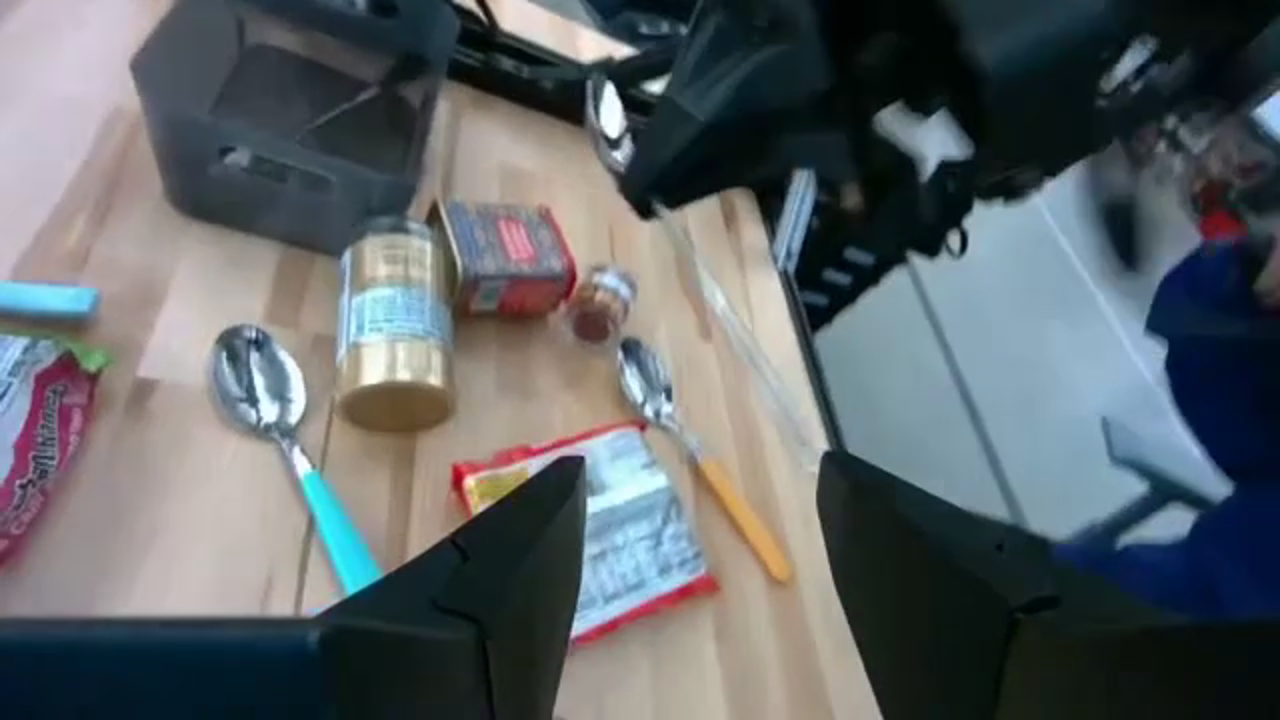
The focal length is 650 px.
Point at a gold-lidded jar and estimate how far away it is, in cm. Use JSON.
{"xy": [391, 319], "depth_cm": 32.4}
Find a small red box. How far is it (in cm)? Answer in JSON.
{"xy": [507, 255], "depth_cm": 40.2}
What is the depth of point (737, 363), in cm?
52.6
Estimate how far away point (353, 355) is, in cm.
31.5
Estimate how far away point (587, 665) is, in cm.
33.5
